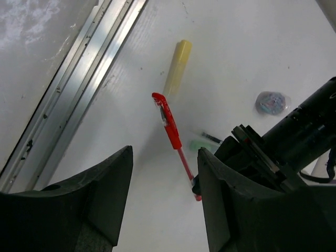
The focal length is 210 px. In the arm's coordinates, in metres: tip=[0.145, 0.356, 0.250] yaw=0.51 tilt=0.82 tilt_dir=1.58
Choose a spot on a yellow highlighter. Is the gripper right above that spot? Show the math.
Yellow highlighter: pixel (177, 67)
Where the gripper would land: (107, 113)
Gap right in the picture ≈ 0.127 m
Gap up in the picture ≈ 0.081 m
Picture right, in the arm's axes = (cos(yaw), sin(yaw)) = (cos(0.51), sin(0.51)) = (0.873, 0.488)
Picture up, in the arm's axes = (-sin(yaw), cos(yaw)) = (-0.488, 0.873)
Move = gap right × picture right + gap up × picture up = 0.127 × (0.873, 0.488) + 0.081 × (-0.488, 0.873) = (0.071, 0.133) m
Goal = tip + move = (0.145, 0.356) + (0.071, 0.133) = (0.216, 0.489) m
Length of the move = √(0.071² + 0.133²) = 0.151 m
Lined up (within 0.02 m)? 0.151 ≥ 0.02, so no
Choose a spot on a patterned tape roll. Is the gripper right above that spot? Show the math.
Patterned tape roll: pixel (271, 102)
Where the gripper would land: (107, 113)
Gap right in the picture ≈ 0.364 m
Gap up in the picture ≈ 0.011 m
Picture right, in the arm's axes = (cos(yaw), sin(yaw)) = (cos(0.51), sin(0.51)) = (0.873, 0.488)
Picture up, in the arm's axes = (-sin(yaw), cos(yaw)) = (-0.488, 0.873)
Move = gap right × picture right + gap up × picture up = 0.364 × (0.873, 0.488) + 0.011 × (-0.488, 0.873) = (0.312, 0.187) m
Goal = tip + move = (0.145, 0.356) + (0.312, 0.187) = (0.457, 0.543) m
Length of the move = √(0.312² + 0.187²) = 0.364 m
Lined up (within 0.02 m)? 0.364 ≥ 0.02, so no
